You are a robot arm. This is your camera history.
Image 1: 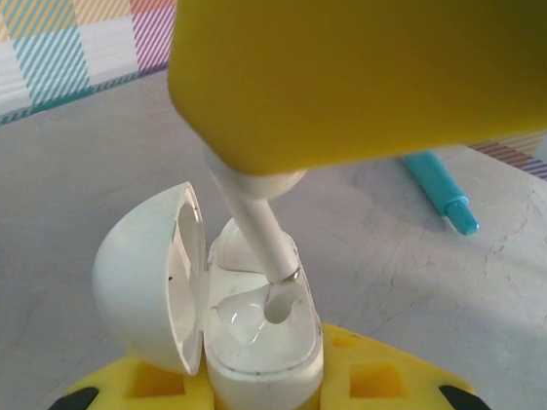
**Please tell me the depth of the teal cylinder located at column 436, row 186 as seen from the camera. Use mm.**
432 millimetres

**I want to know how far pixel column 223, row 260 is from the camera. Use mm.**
79 millimetres

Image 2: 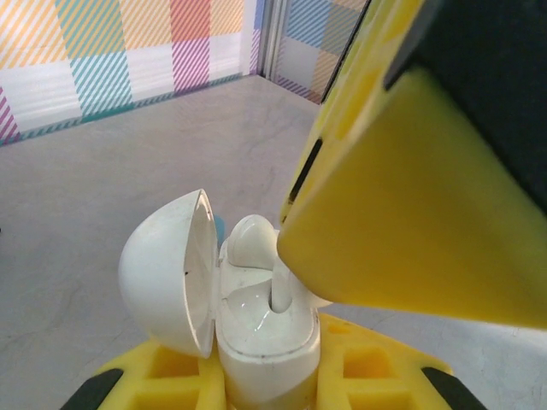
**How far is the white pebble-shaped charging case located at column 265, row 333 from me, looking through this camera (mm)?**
60 millimetres

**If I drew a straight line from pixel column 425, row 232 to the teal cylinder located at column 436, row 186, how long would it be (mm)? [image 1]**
59 millimetres

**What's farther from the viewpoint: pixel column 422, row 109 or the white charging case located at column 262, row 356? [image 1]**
the white charging case located at column 262, row 356

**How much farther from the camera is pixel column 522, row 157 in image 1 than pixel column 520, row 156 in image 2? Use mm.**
567 millimetres

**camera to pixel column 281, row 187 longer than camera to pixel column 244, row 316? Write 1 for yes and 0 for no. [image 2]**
1

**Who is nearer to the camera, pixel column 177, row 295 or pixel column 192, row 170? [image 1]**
pixel column 177, row 295

